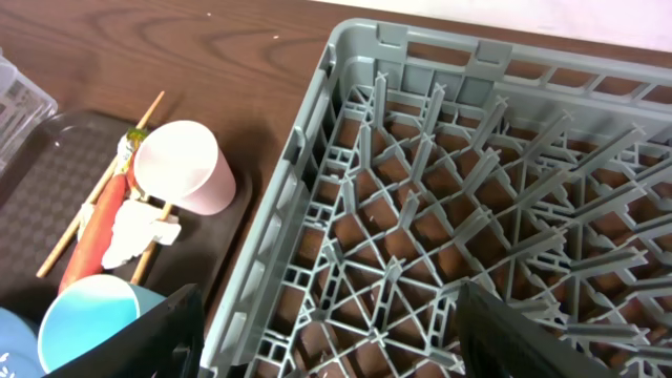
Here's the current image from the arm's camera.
Question: Current distance from fingertips to the chopstick near 59,248 (cm)? Answer in JSON.
Answer: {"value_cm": 39.2}

Question: How far sideways must you move the gripper to be aligned with the light-blue cup near 101,302 (cm)? Answer in JSON. Use signs: + is left.
Answer: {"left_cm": 19.5}

Question: In which direction and by how much should the end effector translate sideways to align with the orange carrot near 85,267 (cm)? Answer in JSON. Count left as positive.
Answer: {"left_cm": 24.4}

